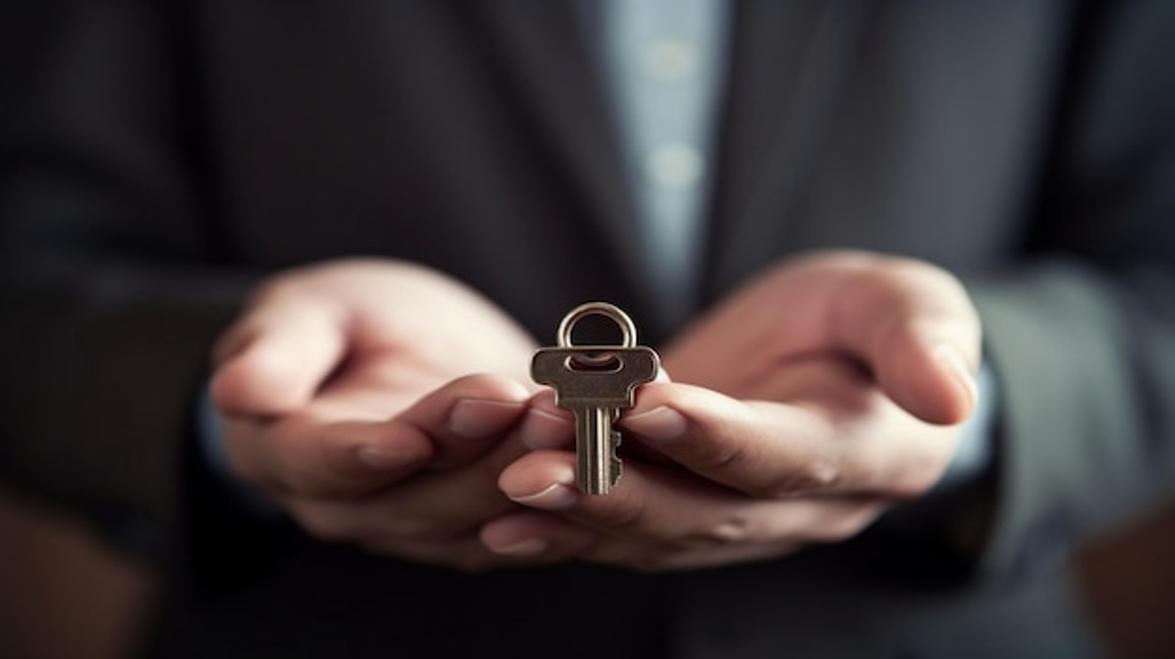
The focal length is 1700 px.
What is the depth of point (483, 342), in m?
0.67
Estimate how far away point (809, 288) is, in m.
0.63
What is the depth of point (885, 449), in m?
0.56
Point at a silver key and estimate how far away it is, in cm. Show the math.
Location: (595, 389)
Edges: (595, 303), (595, 492)
Span in pixels = 492 − 303 = 189 px
Physical span ≈ 5.6 cm
Distance = focal length × physical span ÷ span in pixels = 1700 × 5.6 ÷ 189 = 50.4 cm
